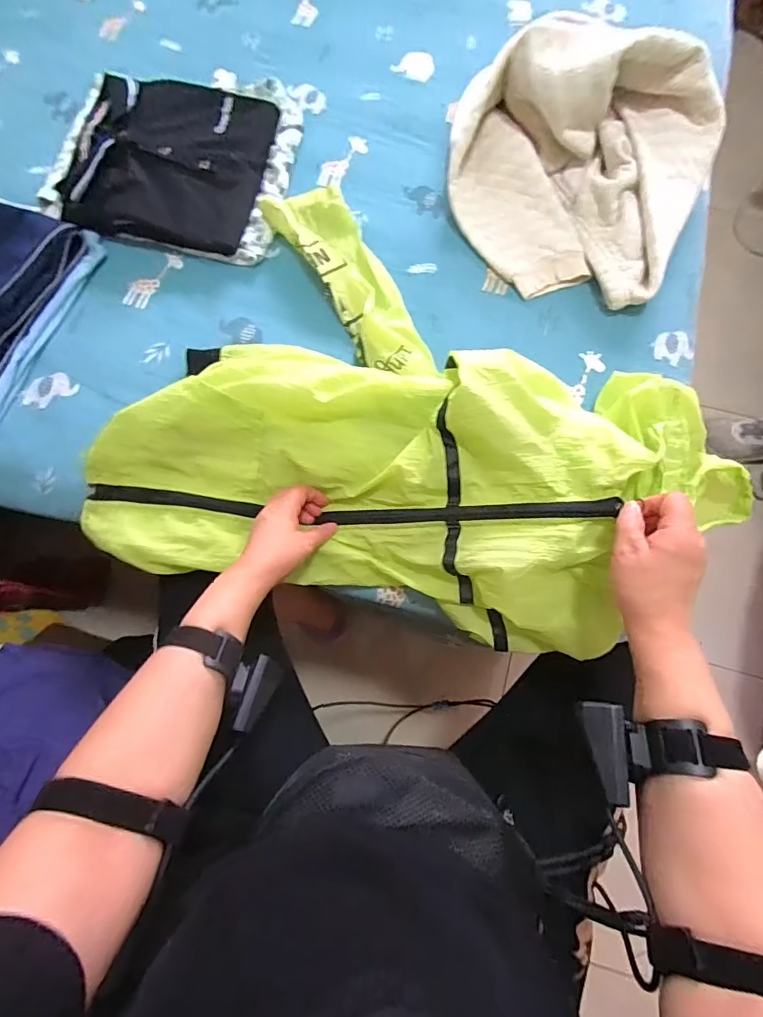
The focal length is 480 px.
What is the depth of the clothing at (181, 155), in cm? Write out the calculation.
Edges: (75, 142), (260, 187)
Actual size ~ 25.2 cm
Size in the image = sqrt((260 - 75)**2 + (187 - 142)**2) = 190 px
Depth = focal length * actual size / size in the image = 480 * 25.2 / 190 = 63.7 cm
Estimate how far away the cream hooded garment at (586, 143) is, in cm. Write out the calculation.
Edges: (607, 22), (607, 309)
Actual size ~ 35.1 cm
Size in the image = 309 - 22 = 287 px
Depth = focal length * actual size / size in the image = 480 * 35.1 / 287 = 58.7 cm
